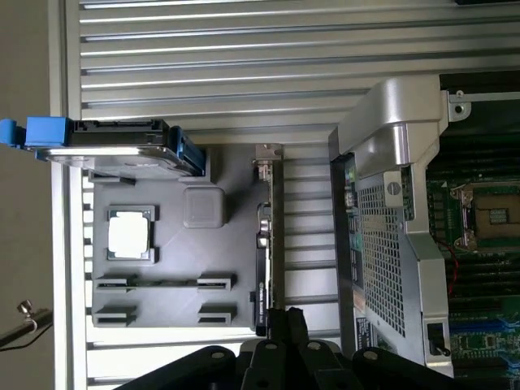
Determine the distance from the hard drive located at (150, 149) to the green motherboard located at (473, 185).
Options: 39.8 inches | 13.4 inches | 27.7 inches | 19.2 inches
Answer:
13.4 inches
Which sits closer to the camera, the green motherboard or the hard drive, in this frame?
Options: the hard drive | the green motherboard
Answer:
the hard drive
